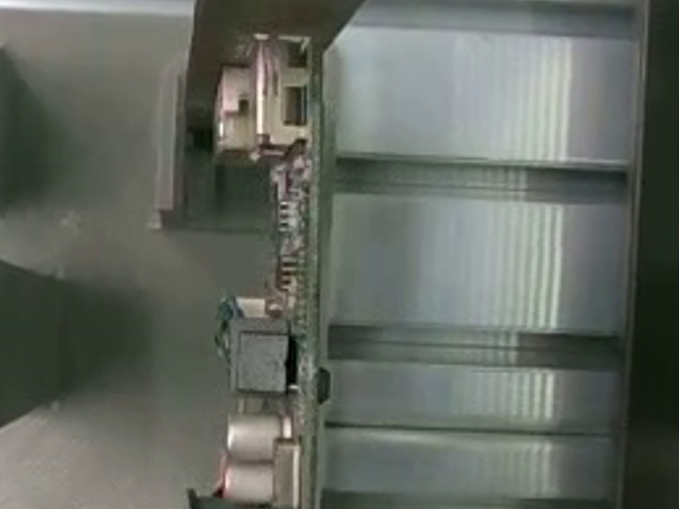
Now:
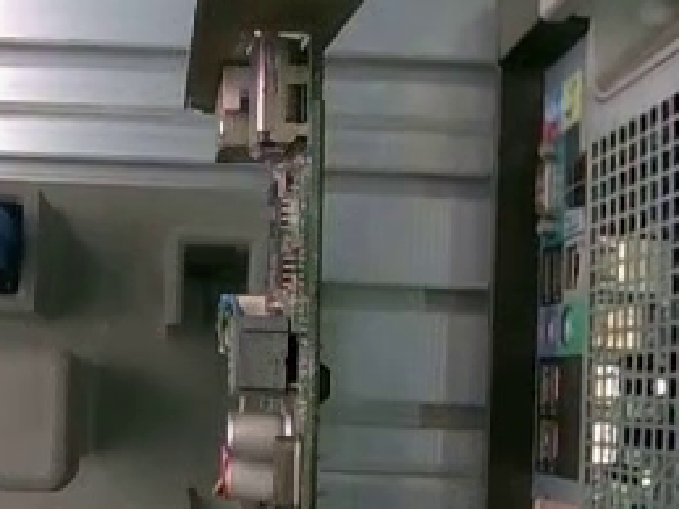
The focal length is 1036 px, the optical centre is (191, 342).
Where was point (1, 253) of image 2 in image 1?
out of view
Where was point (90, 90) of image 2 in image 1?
out of view
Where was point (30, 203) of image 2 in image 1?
out of view
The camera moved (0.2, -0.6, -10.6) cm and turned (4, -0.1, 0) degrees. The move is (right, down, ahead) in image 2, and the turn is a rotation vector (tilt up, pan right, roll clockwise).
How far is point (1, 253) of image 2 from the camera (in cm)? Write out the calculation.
Same point in image 1: out of view, so can't triangulate
Depth ≈ 29.9 cm
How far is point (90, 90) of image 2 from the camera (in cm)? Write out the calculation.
Same point in image 1: out of view, so can't triangulate
Depth ≈ 35.9 cm
